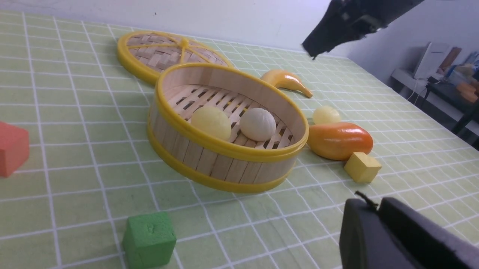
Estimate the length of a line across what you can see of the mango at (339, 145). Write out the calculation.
Physical size ≈ 6.1 cm
Edge pixels: (339, 122), (339, 160)
Size in the image = 160 - 122 = 38 px
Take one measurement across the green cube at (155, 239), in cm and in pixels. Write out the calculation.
Physical size ≈ 5.0 cm
Edge pixels: (122, 245), (175, 236)
Size in the image = √((175 - 122)² + (245 - 236)²) = 54 px
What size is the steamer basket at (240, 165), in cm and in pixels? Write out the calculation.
Physical size ≈ 18.9 cm
Edge pixels: (155, 99), (295, 159)
Size in the image = √((295 - 155)² + (159 - 99)²) = 152 px
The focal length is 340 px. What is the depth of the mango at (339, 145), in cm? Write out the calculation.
Distance from the camera = focal length × physical size / size in the image = 340 × 6.1 / 38 = 54.6 cm
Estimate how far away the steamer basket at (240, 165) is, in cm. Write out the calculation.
Distance from the camera = focal length × physical size / size in the image = 340 × 18.9 / 152 = 42.3 cm
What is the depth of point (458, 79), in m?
1.35
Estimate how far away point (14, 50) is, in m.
0.49
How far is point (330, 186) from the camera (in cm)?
49.6
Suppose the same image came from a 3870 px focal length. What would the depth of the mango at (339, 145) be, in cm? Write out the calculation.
Distance from the camera = focal length × physical size / size in the image = 3870 × 6.1 / 38 = 621.2 cm
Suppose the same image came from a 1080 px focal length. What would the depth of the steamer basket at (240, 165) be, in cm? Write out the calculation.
Distance from the camera = focal length × physical size / size in the image = 1080 × 18.9 / 152 = 134.3 cm
